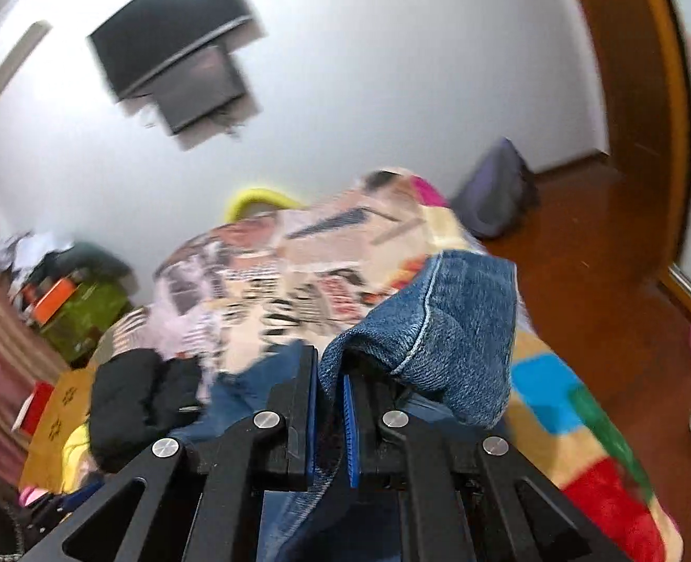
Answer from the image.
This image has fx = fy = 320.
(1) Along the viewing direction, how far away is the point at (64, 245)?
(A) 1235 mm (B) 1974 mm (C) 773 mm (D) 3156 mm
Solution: (A)
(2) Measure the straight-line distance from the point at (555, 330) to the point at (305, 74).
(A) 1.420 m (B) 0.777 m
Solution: (A)
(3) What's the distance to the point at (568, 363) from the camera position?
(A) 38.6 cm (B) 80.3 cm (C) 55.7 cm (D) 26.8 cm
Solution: (B)
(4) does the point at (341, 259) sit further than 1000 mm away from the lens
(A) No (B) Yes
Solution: (A)
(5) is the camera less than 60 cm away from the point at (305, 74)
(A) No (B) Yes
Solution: (A)
